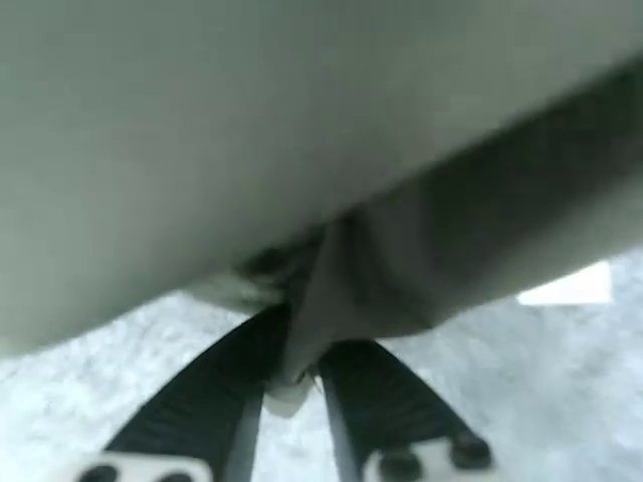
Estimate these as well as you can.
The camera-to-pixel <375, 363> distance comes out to 108 millimetres.
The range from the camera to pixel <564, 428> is 167 millimetres.
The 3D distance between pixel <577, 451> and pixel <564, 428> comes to 18 millimetres.
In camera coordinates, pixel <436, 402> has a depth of 92 millimetres.
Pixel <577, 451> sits 176 millimetres from the camera.
